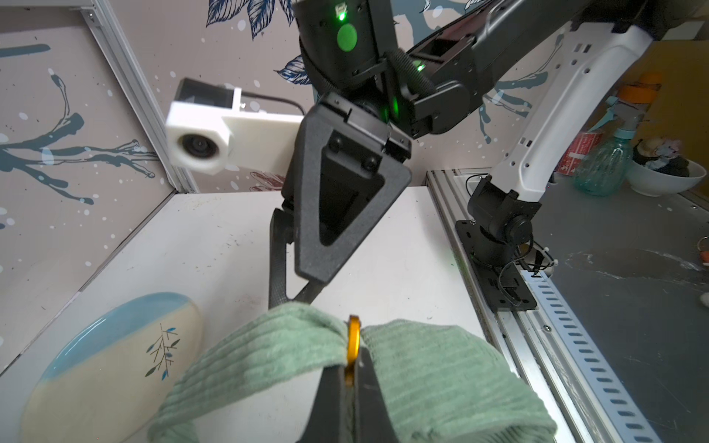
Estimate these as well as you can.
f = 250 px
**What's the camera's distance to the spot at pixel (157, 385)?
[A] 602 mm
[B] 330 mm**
B

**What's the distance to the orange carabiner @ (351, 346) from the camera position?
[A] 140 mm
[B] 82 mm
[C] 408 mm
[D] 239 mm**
B

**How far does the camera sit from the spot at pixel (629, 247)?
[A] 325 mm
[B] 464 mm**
B

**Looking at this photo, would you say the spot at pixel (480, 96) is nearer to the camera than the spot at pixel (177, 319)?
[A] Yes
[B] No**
A

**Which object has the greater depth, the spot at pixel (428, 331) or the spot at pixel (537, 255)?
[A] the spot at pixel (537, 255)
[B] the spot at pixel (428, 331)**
A

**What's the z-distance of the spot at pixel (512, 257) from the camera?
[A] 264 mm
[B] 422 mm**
B

